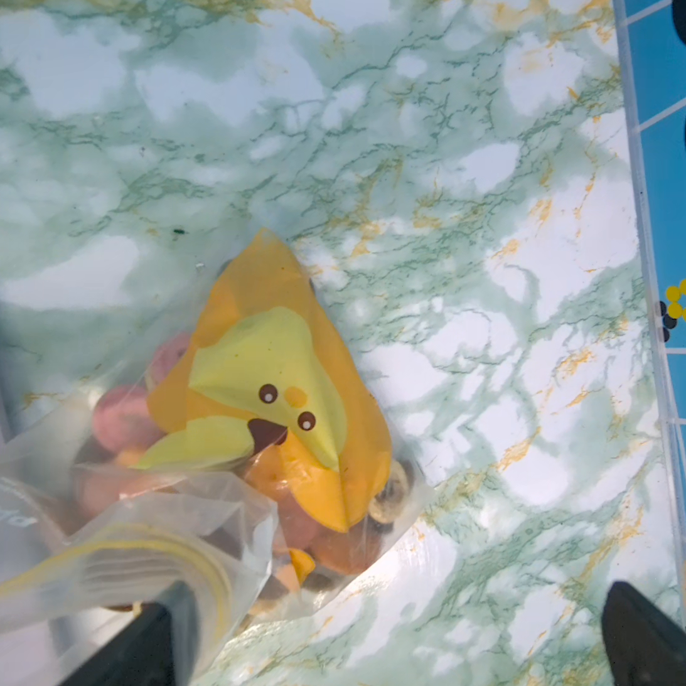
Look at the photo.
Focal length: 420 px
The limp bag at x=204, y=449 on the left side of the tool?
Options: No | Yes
Yes
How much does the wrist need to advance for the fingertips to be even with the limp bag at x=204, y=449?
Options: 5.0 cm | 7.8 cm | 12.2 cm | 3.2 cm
7.8 cm
